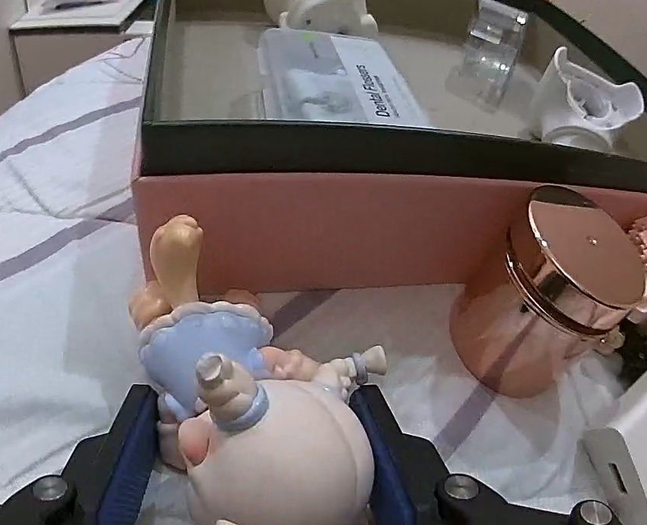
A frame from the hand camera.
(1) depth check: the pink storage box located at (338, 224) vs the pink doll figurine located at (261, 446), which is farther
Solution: the pink storage box
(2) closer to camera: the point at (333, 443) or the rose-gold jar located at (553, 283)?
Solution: the point at (333, 443)
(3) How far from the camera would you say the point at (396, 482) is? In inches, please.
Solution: about 3.2 in
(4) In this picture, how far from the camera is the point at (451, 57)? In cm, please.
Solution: about 29.7 cm
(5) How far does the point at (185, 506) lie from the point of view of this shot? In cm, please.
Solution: about 9.7 cm
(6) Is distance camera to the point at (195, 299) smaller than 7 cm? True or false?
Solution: false
